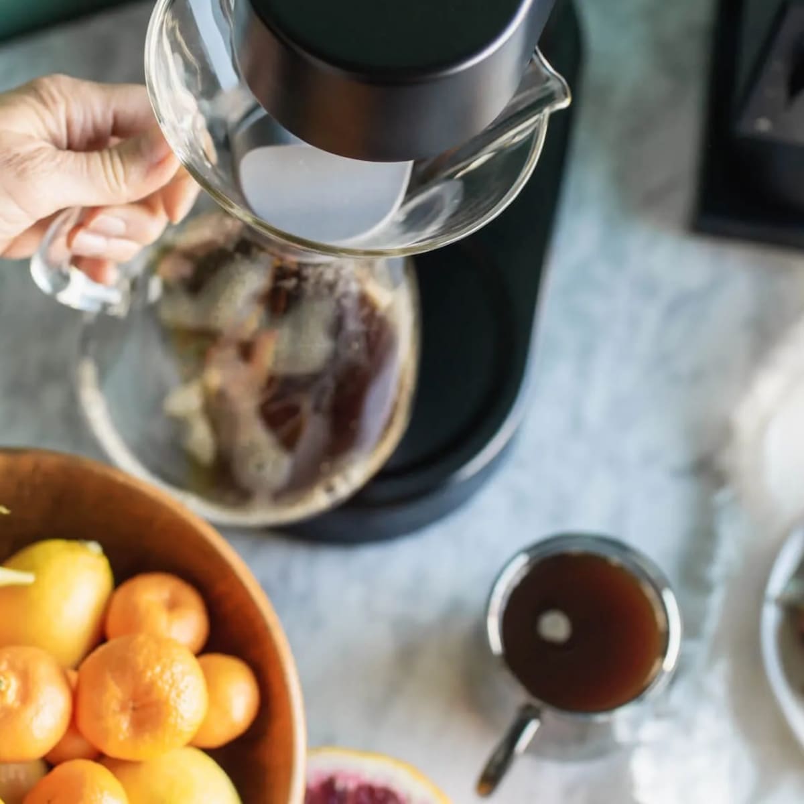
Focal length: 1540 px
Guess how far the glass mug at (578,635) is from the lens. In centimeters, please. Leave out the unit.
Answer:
61.7
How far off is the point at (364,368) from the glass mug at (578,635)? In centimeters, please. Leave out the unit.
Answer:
14.1
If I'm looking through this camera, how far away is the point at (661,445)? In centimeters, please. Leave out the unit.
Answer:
68.0
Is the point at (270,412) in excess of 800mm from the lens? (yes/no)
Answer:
no
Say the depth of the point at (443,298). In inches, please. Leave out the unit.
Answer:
26.1
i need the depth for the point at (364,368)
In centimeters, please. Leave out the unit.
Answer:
57.9
